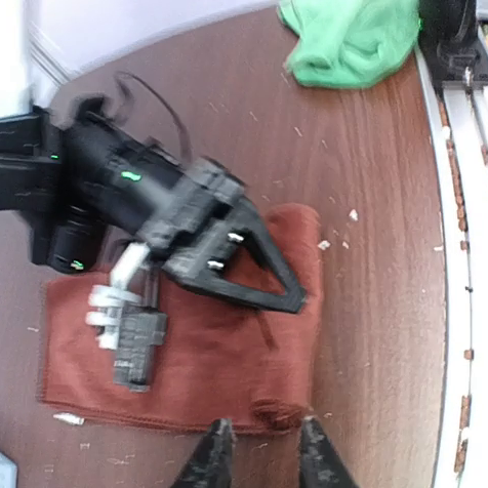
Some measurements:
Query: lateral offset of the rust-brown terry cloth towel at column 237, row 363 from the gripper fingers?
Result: 1.9 centimeters to the left.
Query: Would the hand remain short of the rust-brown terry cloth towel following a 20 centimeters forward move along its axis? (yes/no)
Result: No.
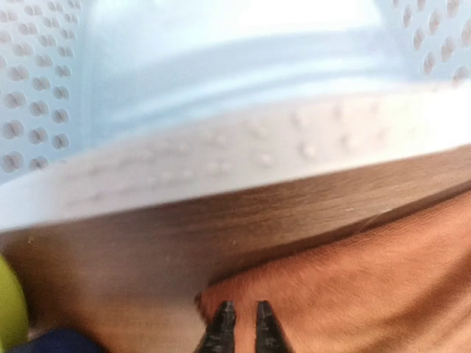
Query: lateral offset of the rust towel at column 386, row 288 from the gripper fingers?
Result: 7.8 centimeters to the right.
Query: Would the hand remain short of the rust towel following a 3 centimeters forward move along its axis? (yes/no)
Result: No.
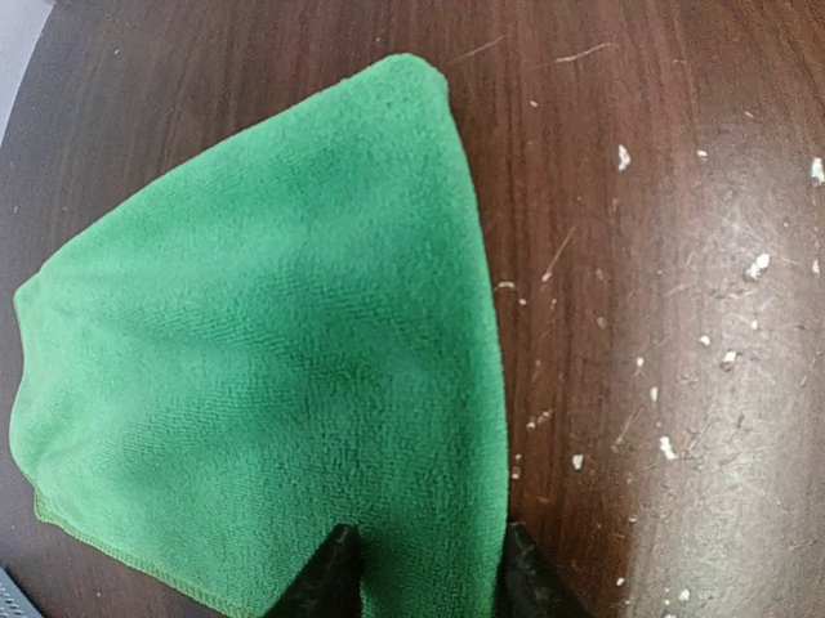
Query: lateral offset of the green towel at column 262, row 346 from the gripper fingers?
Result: 4.4 centimeters to the left.
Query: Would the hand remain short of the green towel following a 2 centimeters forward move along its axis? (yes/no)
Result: Yes.
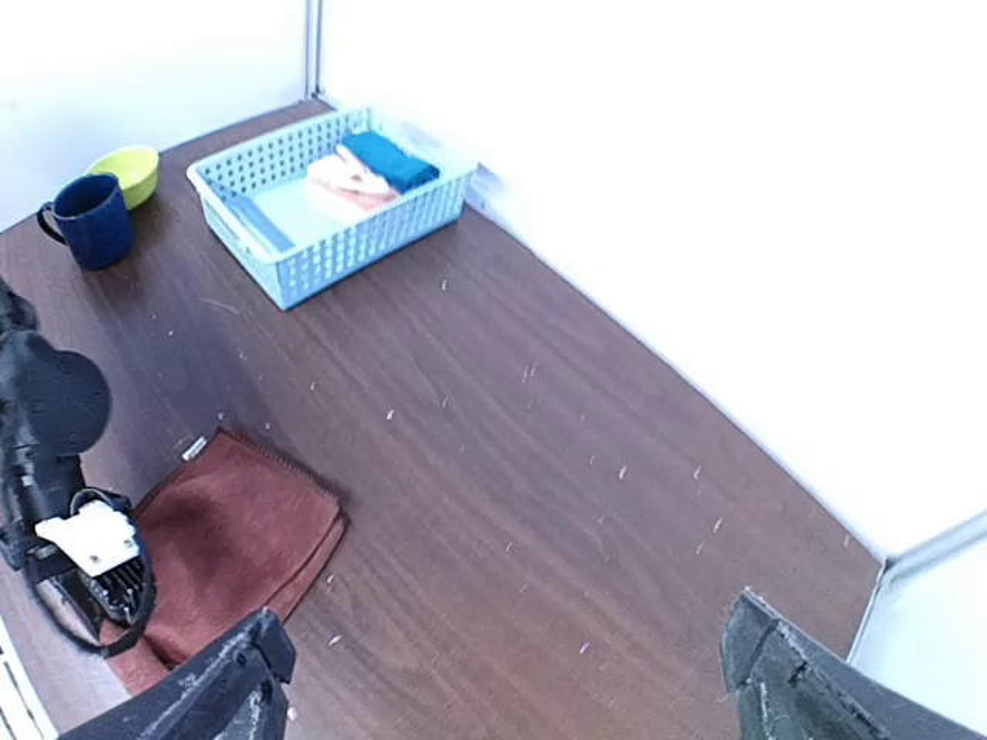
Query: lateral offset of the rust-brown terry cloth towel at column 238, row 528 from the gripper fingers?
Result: 21.5 centimeters to the left.
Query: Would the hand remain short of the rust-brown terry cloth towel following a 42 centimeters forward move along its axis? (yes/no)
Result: No.
